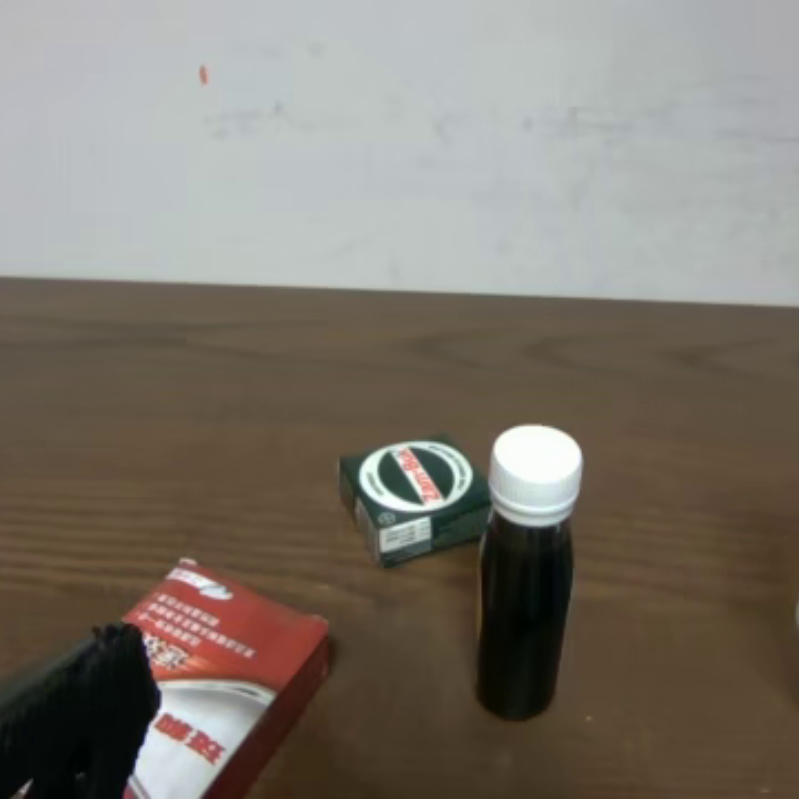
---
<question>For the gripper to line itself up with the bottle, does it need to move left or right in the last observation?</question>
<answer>right</answer>
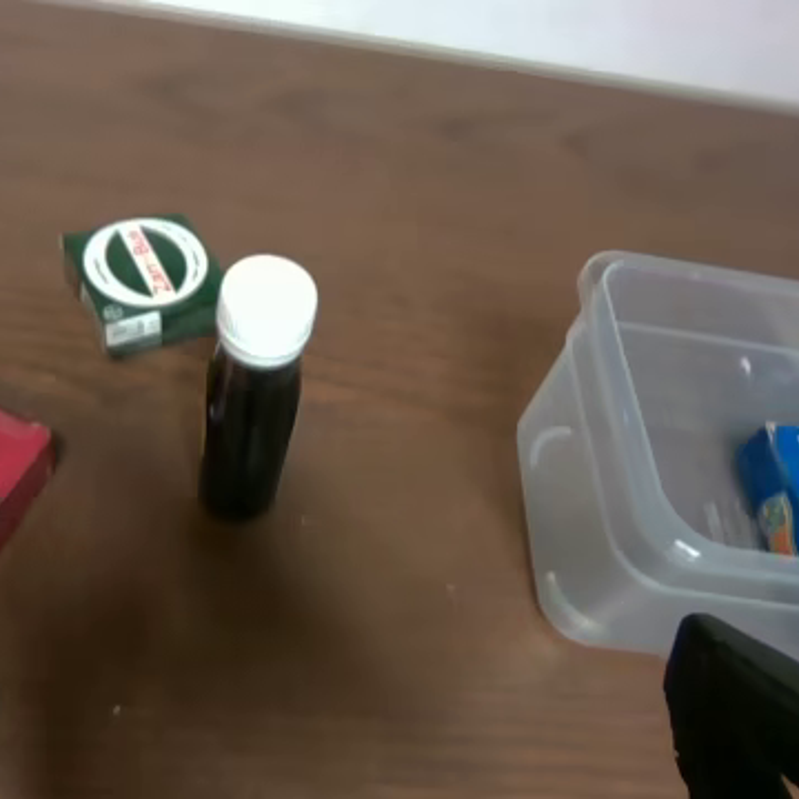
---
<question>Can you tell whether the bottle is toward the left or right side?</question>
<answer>left</answer>
